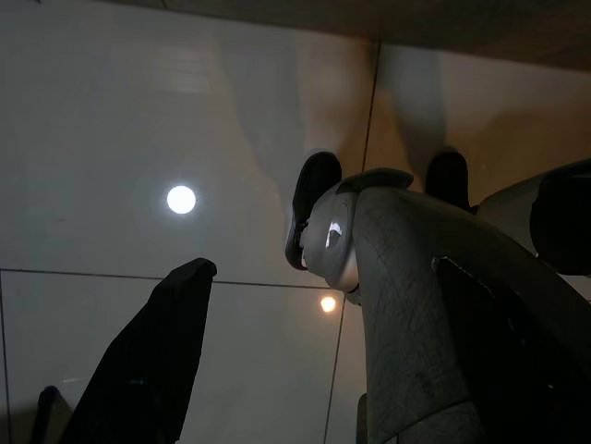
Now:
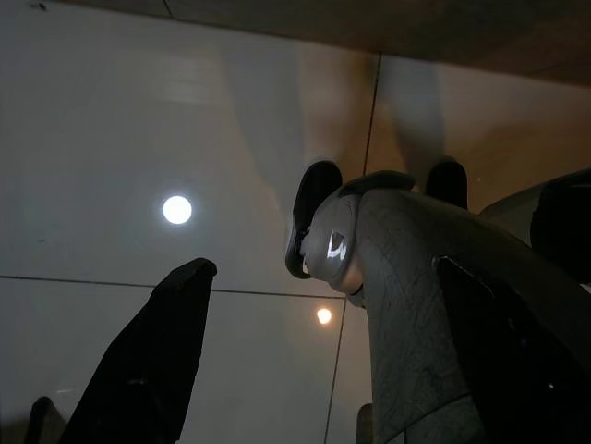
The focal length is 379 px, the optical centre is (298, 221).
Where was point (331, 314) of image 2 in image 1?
[335, 301]
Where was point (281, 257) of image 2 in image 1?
[281, 249]
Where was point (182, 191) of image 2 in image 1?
[183, 183]
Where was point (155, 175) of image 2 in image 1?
[155, 167]
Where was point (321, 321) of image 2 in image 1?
[325, 309]
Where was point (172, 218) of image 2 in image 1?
[176, 208]
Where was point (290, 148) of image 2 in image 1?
[289, 139]
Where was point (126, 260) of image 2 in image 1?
[127, 252]
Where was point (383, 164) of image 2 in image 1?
[384, 154]
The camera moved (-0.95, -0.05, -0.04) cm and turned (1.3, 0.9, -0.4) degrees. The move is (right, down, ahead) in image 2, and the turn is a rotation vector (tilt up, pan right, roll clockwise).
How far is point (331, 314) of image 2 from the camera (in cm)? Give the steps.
Same point in image 1: (335, 301)
Lens distortion: small
With the camera's turn undone = (335, 301) rotated by (-1.3, -0.9, 0.4) degrees = (329, 310)
Disparity in y = 310 - 314 = -4 px, too small to triangulate
Depth by eye ≈ 66.0 cm
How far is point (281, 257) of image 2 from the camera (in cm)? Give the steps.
Same point in image 1: (281, 249)
Lens distortion: small
With the camera's turn undone = (281, 249) rotated by (-1.3, -0.9, 0.4) degrees = (275, 258)
Disparity in x = 275 - 281 = -6 px, too small to triangulate
Depth by eye ≈ 62.4 cm
